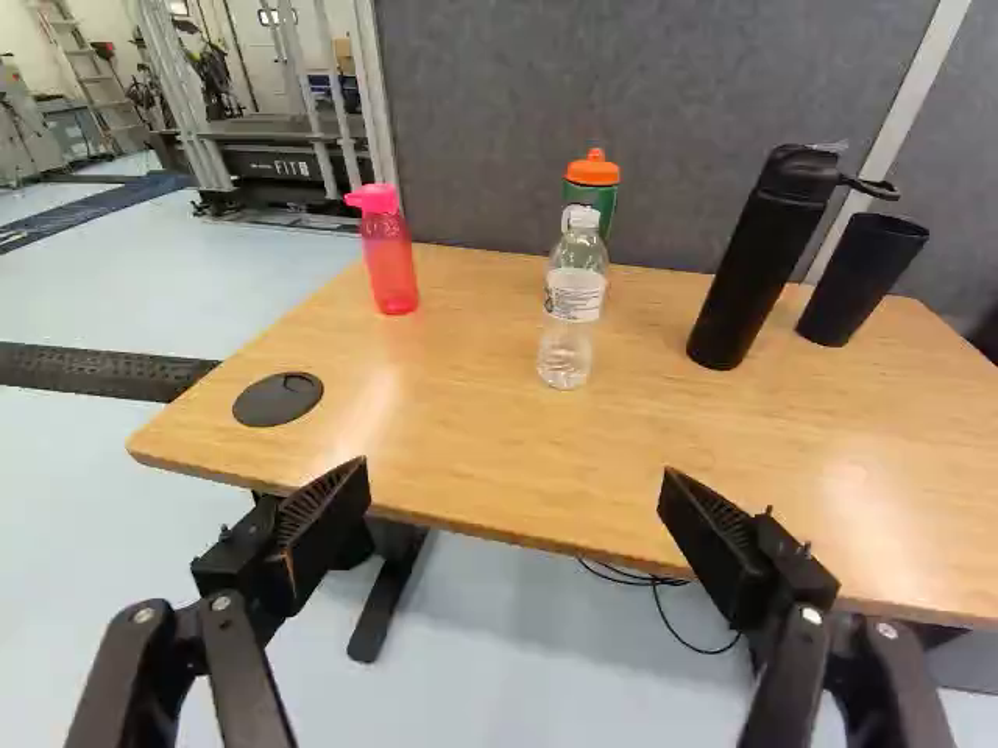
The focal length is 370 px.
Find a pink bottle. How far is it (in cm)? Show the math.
Location: (390, 250)
Edge pixels: (368, 185), (403, 314)
Span in the image = sqrt((403 - 368)^2 + (314 - 185)^2) = 134 px
True span ≈ 18.0 cm
Depth = focal length * true span / span in the image = 370 * 18.0 / 134 = 49.7 cm
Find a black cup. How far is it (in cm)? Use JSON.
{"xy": [861, 282], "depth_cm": 48.2}
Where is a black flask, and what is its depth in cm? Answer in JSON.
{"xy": [761, 257], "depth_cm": 40.6}
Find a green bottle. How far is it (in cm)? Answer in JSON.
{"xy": [591, 192], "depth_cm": 47.8}
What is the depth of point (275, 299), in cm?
205.8
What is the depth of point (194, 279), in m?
2.23
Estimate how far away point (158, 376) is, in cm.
155.3
